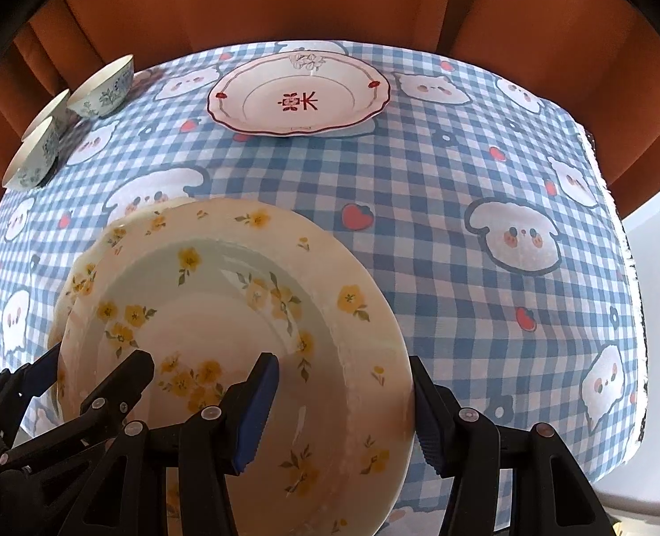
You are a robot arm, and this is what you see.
How far is pixel (223, 69) from pixel (493, 273), in cm? Answer in JSON. -> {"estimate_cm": 42.6}
What is the distance between the camera and pixel (477, 258), in cm? Answer in JSON. -> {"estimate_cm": 19.3}
At what distance from the camera does pixel (557, 376) appear, in cm? Answer in JSON. -> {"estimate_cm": 15.6}
Next: pixel (493, 273) or pixel (223, 69), which is closer to the camera? Answer in JSON. -> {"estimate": "pixel (493, 273)"}
